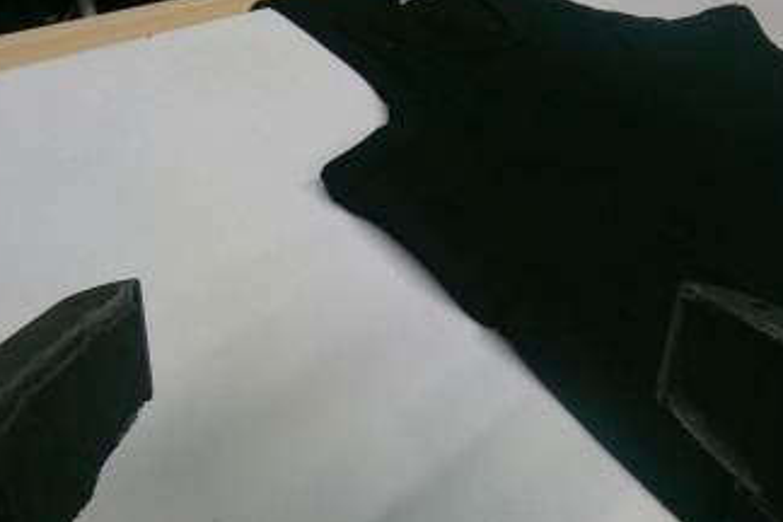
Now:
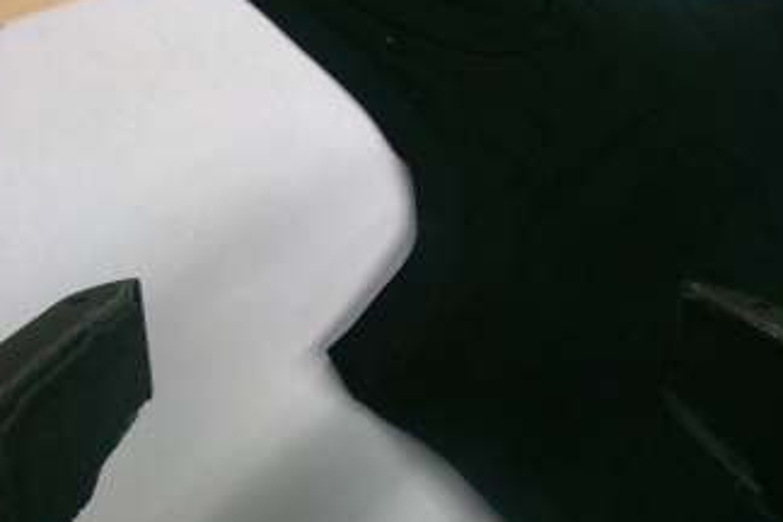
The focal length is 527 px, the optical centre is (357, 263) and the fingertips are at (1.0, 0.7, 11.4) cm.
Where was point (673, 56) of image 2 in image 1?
[593, 58]
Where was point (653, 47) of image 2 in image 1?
[579, 52]
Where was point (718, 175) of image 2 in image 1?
[611, 119]
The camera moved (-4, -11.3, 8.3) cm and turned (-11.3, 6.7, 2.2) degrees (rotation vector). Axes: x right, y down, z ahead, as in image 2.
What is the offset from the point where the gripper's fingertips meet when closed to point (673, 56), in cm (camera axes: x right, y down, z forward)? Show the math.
In image 1: (593, 58)
Lens distortion: small
Without the rotation = (593, 58) rotated by (11.3, -6.7, -2.2) degrees = (532, -69)
Disparity in x = 532 - 673 = -141 px
Pixels from centre = 532 - 357 = 175 px
Depth = (focal length · move right - pixels from centre · move ahead) / disparity = (527 · (-4) - 175 · 8.3) / (-141) = (-2108 - 1452.5) / (-141) = -3560.5 / (-141) = 25.3 cm
Right of the camera ≈ 15.4 cm
Down from the camera ≈ -10.0 cm
Offset = (right, down, depth) - fingertips = (15.4, -10.0, 25.3) - (1.0, 0.7, 11.4) = (14.4, -10.7, 13.9) cm
Would the fingertips close on that exact spot? no
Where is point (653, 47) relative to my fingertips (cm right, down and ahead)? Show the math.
In image 1: (579, 52)
Lens distortion: small
Without the rotation = (579, 52) rotated by (11.3, -6.7, -2.2) degrees = (518, -76)
Disparity in x = 518 - 653 = -135 px
Pixels from centre = 518 - 357 = 161 px
Depth = (focal length · move right - pixels from centre · move ahead) / disparity = (527 · (-4) - 161 · 8.3) / (-135) = (-2108 - 1336.3) / (-135) = -3444.3 / (-135) = 25.5 cm
Right of the camera ≈ 14.4 cm
Down from the camera ≈ -10.7 cm
Offset = (right, down, depth) - fingertips = (14.4, -10.7, 25.5) - (1.0, 0.7, 11.4) = (13.4, -11.4, 14.1) cm
Would the fingertips close on that exact spot? no
